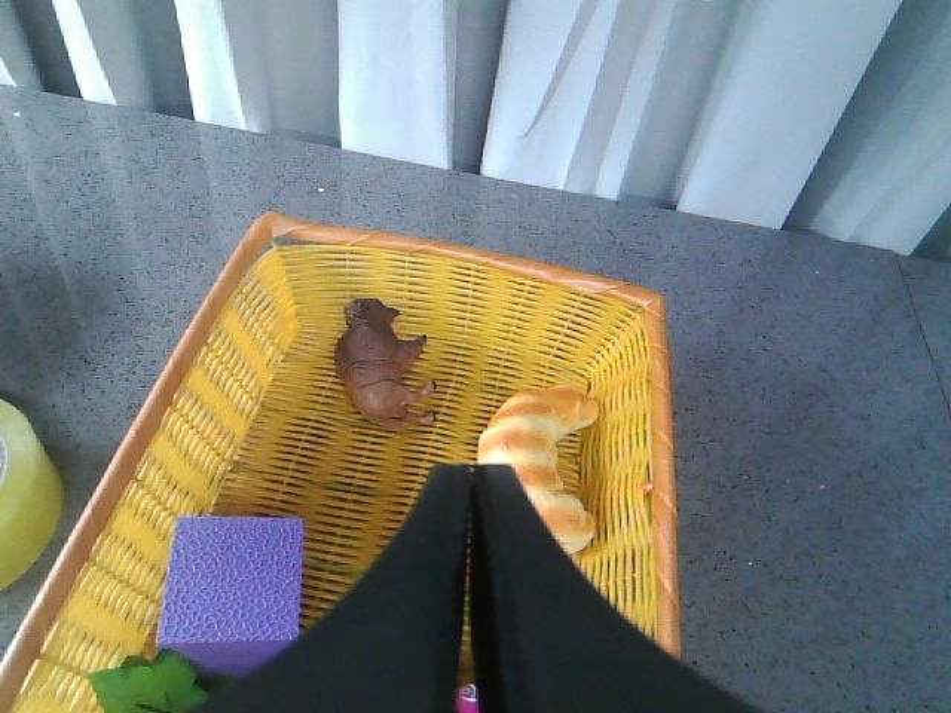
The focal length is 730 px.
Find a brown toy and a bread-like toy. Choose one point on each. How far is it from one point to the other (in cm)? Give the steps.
Brown toy: at (372, 357), depth ≈ 47.4 cm
Bread-like toy: at (523, 434), depth ≈ 44.0 cm
Difference in the image plane ≈ 10.6 cm
Depth difference = 47.4 - 44.0 = 3.4 cm
Total distance = √(difference in the image plane² + depth difference²) = √(10.6² + 3.4²) = 11.1 cm
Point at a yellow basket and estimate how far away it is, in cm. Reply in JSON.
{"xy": [245, 430], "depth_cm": 45.6}
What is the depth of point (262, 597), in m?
0.339
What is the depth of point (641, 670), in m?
0.062
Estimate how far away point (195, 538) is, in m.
0.348
